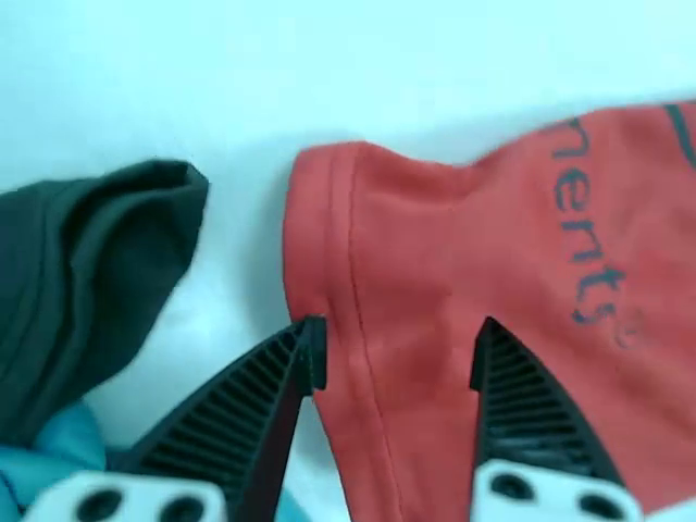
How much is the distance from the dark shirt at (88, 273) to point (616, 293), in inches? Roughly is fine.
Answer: Somewhere around 6 inches.
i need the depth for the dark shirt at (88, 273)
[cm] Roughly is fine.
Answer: Approximately 14 centimetres.
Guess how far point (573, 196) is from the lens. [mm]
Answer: It's roughly 152 millimetres from the lens.
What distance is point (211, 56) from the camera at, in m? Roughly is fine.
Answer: Approximately 0.14 metres.
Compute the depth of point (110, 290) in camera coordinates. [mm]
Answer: About 153 millimetres.
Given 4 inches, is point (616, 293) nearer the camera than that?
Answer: No.
